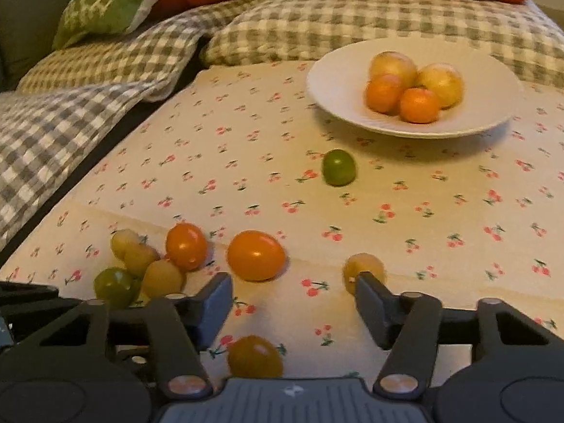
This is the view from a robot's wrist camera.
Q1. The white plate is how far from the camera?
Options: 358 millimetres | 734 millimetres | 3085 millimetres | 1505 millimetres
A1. 358 millimetres

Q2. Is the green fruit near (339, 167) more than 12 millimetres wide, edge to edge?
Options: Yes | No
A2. Yes

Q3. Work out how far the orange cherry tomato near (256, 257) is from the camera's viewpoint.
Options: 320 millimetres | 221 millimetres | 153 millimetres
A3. 221 millimetres

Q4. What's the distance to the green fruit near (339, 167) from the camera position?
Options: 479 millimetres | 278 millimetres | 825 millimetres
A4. 278 millimetres

